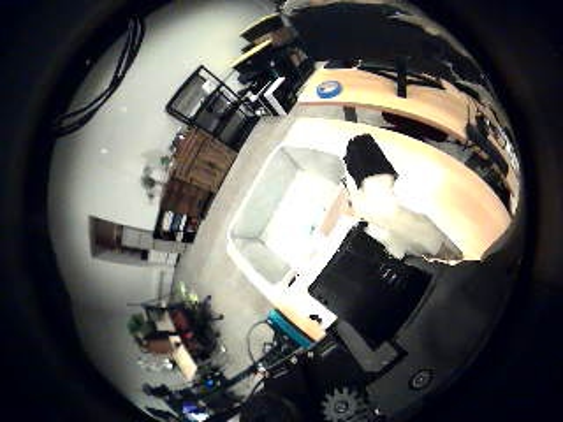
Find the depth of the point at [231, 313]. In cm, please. 139.4 centimeters
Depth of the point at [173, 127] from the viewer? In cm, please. 145.6 centimeters
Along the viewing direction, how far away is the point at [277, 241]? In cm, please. 47.2 centimeters
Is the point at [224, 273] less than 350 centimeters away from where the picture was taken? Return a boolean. True
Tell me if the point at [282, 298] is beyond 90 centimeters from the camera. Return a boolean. False
